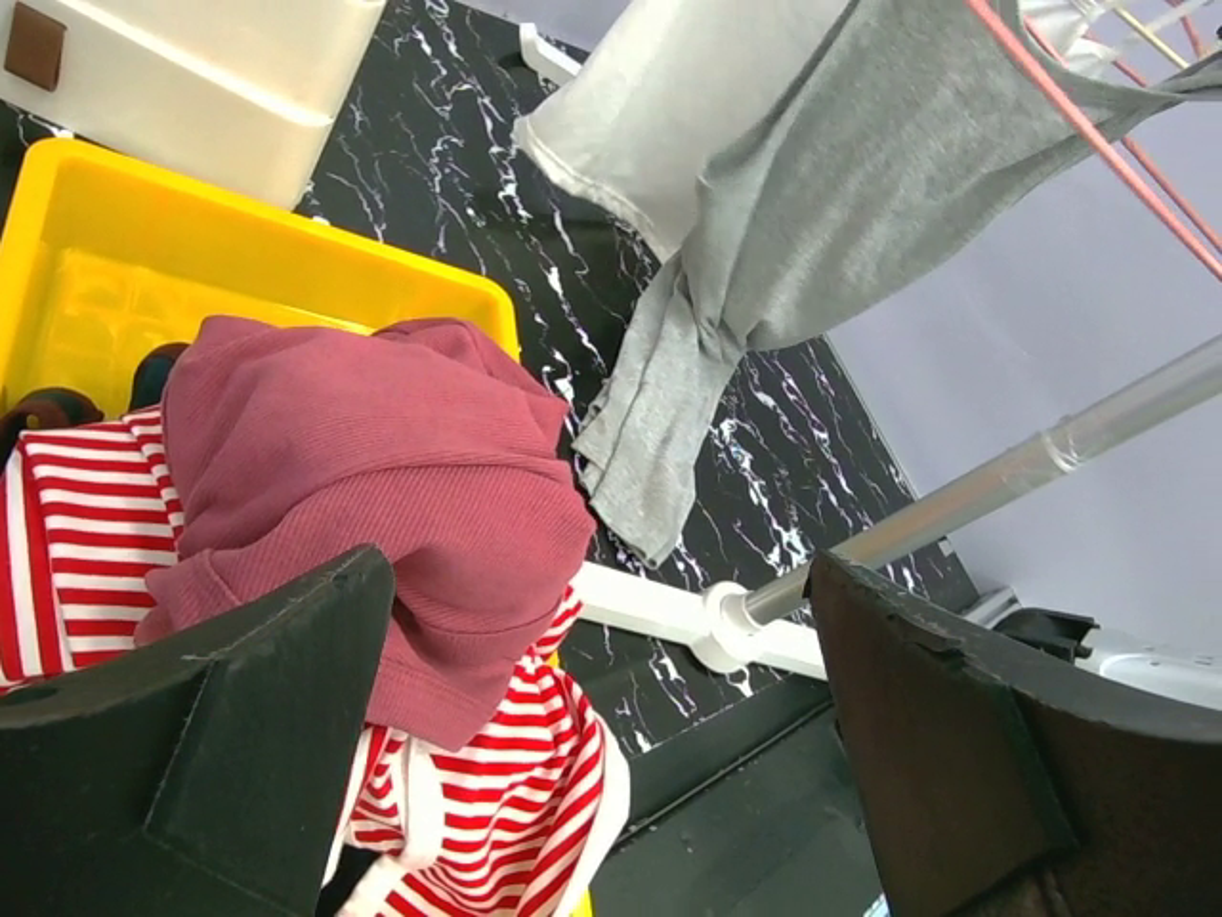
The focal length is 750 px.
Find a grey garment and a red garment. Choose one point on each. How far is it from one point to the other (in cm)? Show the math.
Grey garment: pixel (909, 132), depth ≈ 44.3 cm
Red garment: pixel (319, 440), depth ≈ 21.2 cm
Offset across the image ≈ 32.5 cm
Depth offset = 44.3 − 21.2 = 23.1 cm
Distance = √(offset across the image² + depth offset²) = √(32.5² + 23.1²) = 39.9 cm
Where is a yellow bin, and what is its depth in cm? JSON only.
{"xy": [125, 249], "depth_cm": 38.4}
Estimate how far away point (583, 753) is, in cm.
31.3
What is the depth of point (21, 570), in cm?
23.0
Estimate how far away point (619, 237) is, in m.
0.701
